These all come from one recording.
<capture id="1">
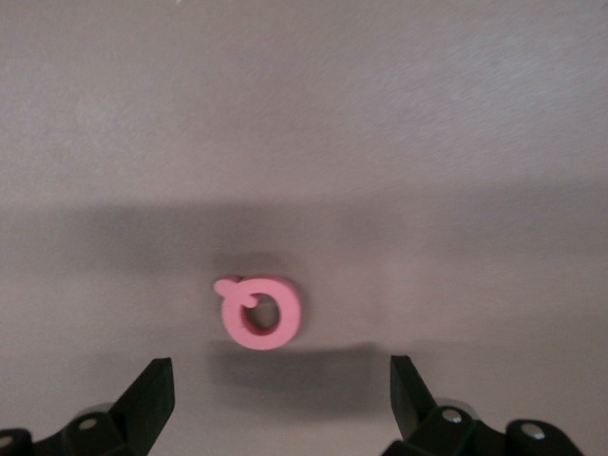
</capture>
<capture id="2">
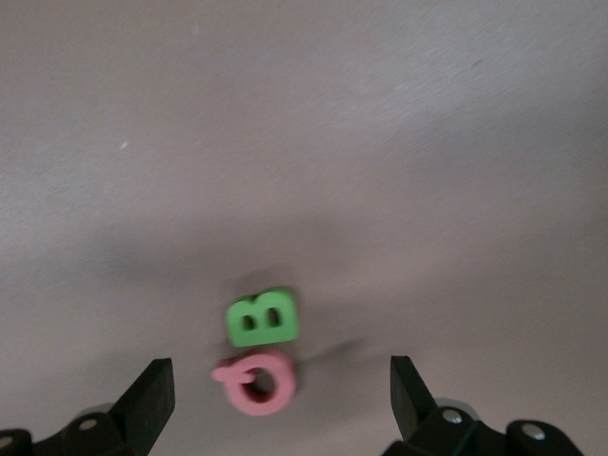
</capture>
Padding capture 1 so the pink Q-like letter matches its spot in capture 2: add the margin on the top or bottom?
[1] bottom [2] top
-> [2]
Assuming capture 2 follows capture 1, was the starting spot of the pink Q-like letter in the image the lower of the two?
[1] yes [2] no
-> [2]
